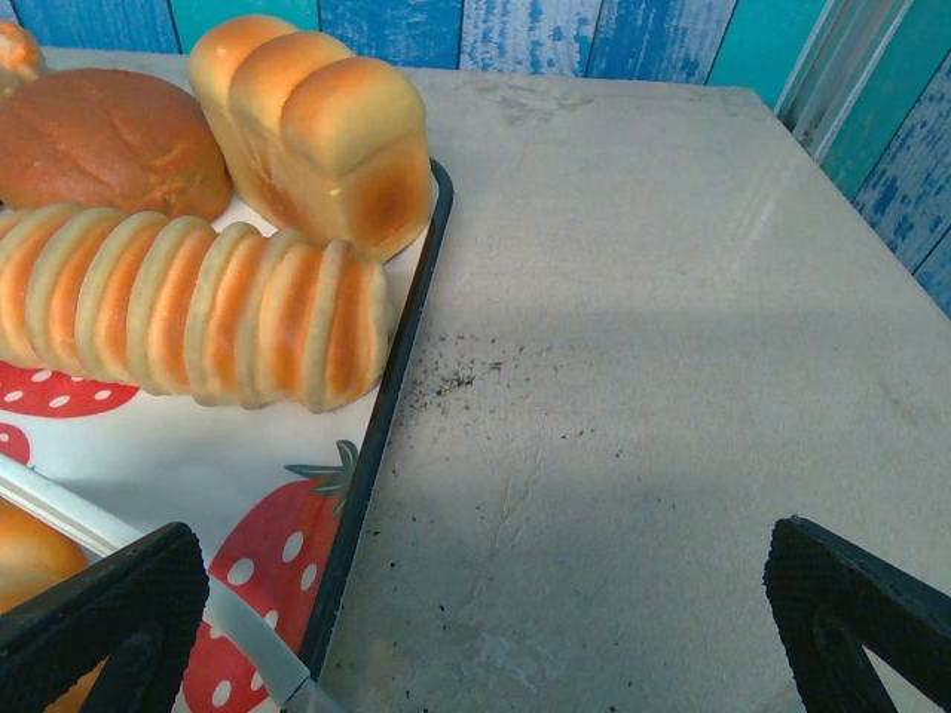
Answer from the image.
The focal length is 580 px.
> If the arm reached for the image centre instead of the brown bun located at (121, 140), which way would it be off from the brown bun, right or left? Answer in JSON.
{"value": "right"}
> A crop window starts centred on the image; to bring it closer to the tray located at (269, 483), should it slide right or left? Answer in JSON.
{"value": "left"}
